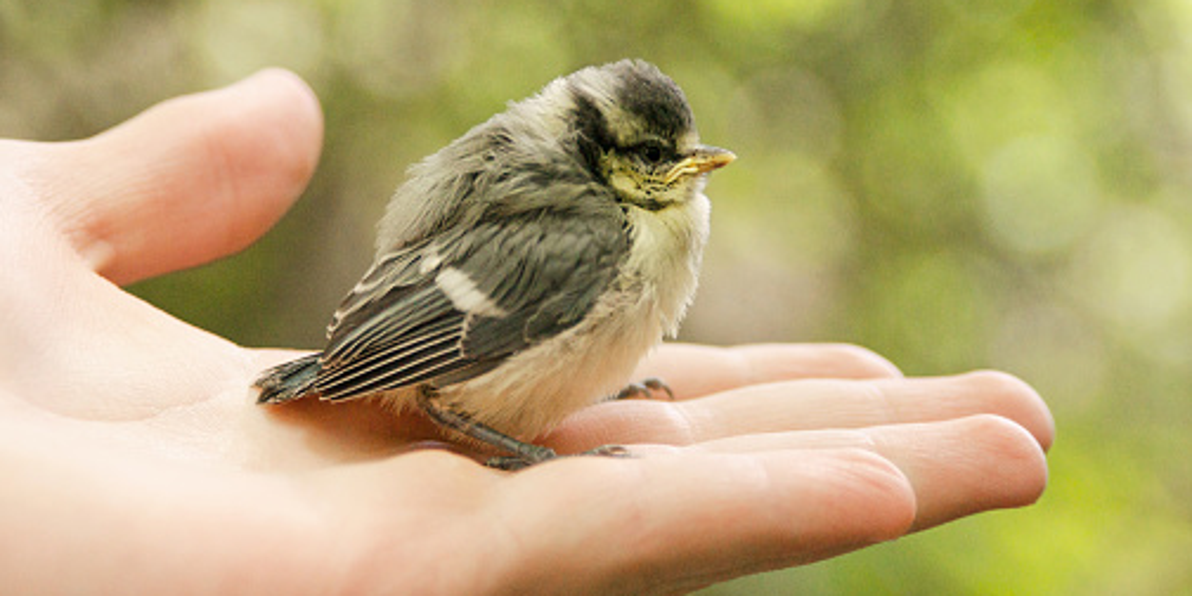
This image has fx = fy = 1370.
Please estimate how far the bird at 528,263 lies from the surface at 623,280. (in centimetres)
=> 1.6
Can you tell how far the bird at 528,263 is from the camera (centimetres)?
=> 22.1
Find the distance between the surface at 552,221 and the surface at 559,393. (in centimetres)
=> 2.8
